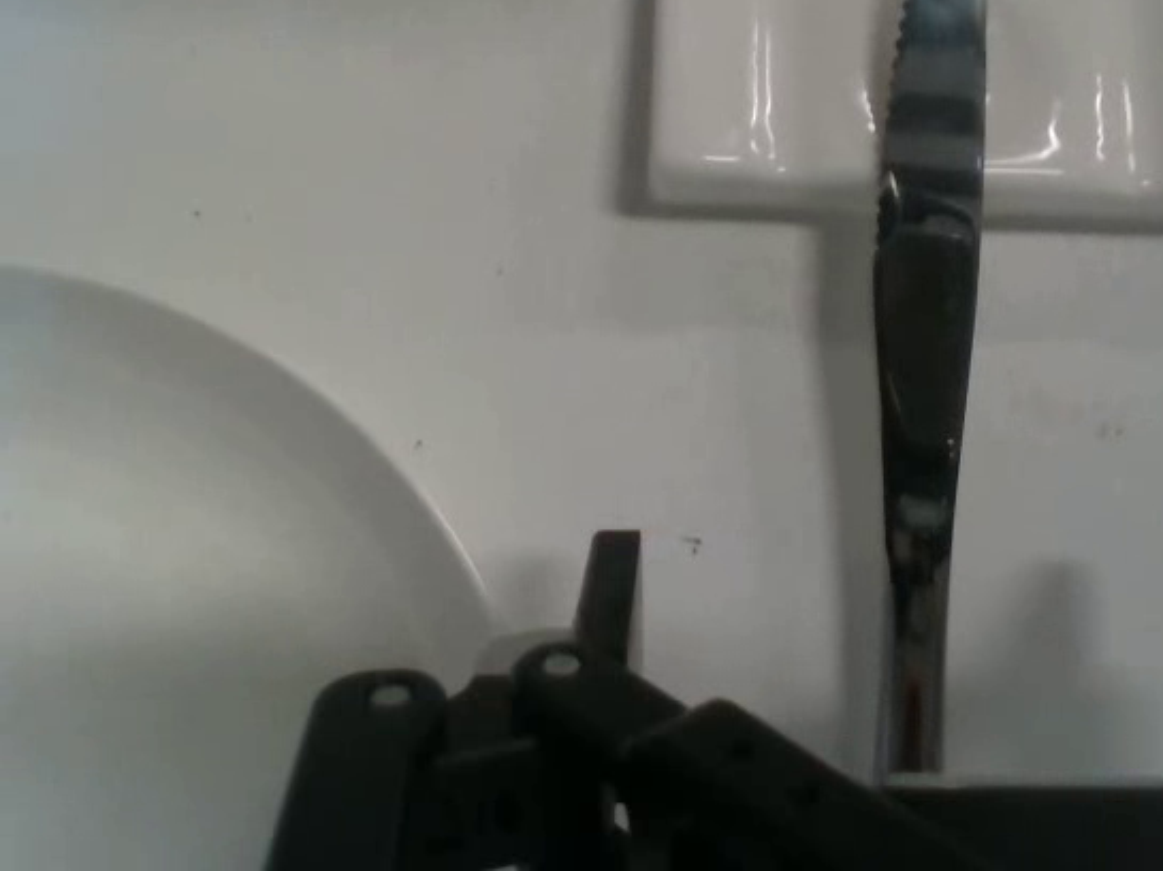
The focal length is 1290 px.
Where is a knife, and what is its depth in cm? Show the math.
Location: (935, 107)
Endpoints: (875, 307), (973, 313)
Size in the image = sqrt((973 - 875)**2 + (313 - 307)**2) = 98 px
True size ~ 1.7 cm
Depth = focal length * true size / size in the image = 1290 * 1.7 / 98 = 22.4 cm
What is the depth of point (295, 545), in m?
0.22
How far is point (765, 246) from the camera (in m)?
0.23
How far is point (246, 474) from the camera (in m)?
0.21
